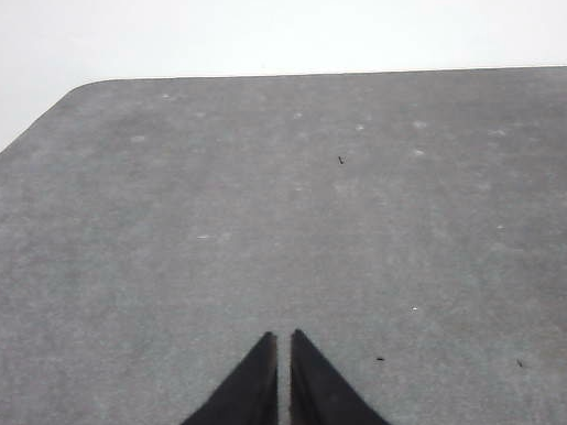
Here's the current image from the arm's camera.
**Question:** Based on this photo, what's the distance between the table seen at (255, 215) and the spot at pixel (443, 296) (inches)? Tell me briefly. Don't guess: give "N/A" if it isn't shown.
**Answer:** About 6.2 inches.

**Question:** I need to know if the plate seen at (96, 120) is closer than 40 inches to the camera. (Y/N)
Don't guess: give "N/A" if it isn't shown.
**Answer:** N/A

